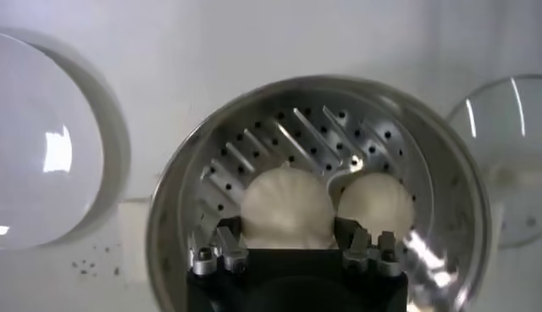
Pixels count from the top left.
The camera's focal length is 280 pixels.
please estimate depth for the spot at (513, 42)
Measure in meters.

About 0.420m from the camera.

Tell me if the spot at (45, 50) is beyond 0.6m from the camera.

no

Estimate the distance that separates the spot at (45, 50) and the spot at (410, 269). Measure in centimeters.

~56.7cm

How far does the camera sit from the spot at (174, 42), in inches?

Roughly 15.8in from the viewpoint.

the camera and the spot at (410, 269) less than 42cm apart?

yes

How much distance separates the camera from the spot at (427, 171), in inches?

About 11.8in.

